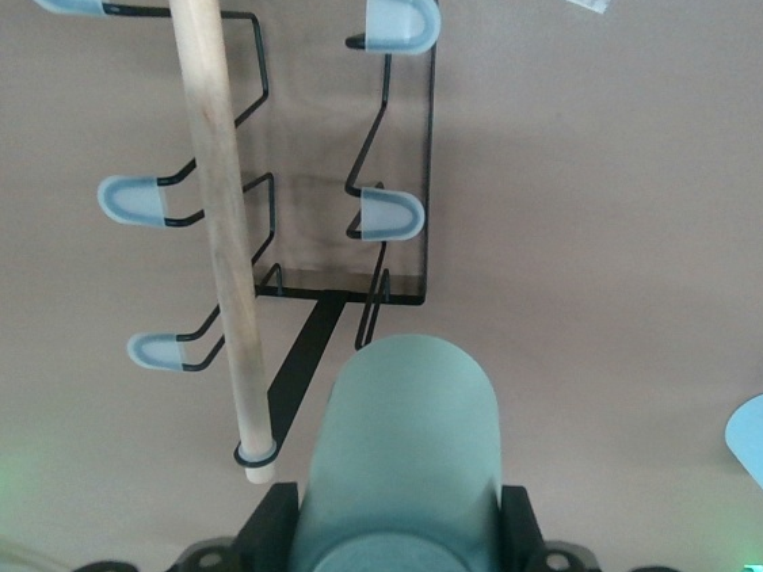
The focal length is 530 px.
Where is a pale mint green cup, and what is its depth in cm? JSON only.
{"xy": [396, 546], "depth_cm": 12.0}
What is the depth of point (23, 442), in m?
0.48
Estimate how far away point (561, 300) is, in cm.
38.3
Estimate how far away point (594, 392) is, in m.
0.42
